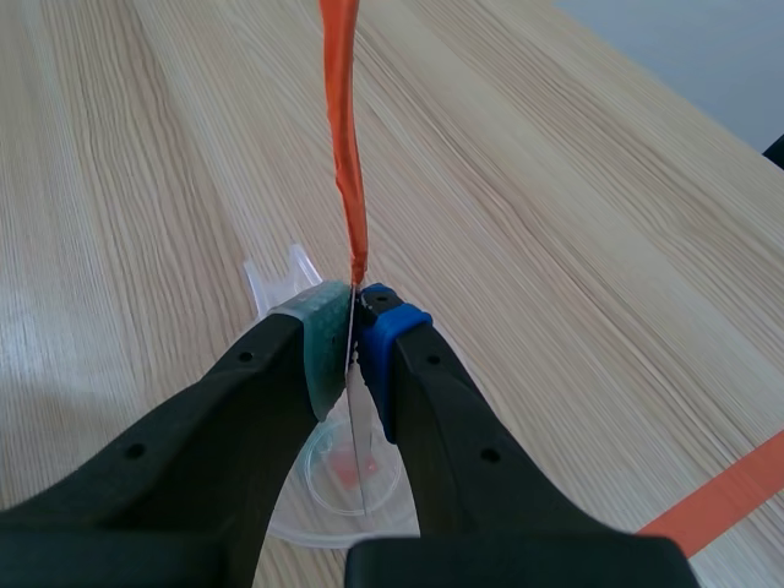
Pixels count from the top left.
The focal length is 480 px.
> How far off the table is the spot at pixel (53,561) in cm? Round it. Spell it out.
Twenty centimetres
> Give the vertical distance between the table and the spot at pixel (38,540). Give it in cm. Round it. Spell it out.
Twenty centimetres
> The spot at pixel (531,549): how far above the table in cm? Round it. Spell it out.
Twenty centimetres
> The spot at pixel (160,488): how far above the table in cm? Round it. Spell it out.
Eighteen centimetres
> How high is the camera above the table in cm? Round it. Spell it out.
Twenty-five centimetres
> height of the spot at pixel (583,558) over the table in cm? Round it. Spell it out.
Twenty centimetres
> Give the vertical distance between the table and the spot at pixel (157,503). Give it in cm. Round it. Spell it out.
Eighteen centimetres
